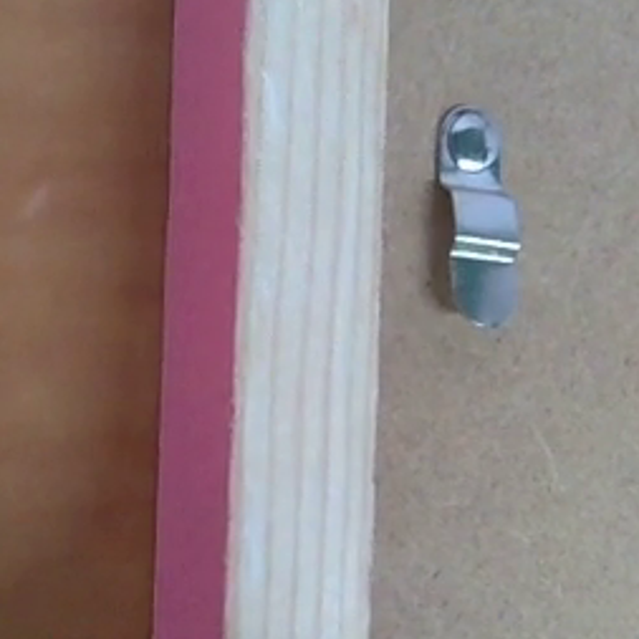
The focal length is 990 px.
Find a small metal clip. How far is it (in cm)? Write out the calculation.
Location: (488, 228)
Edges: (469, 108), (494, 326)
Apparent span = sqrt((494 - 469)^2 + (326 - 108)^2) = 219 px
Physical span ≈ 2.7 cm
Distance = focal length * physical span / apparent span = 990 * 2.7 / 219 = 12.2 cm
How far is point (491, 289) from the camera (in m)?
0.119
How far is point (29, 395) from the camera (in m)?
0.096
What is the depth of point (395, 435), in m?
0.114
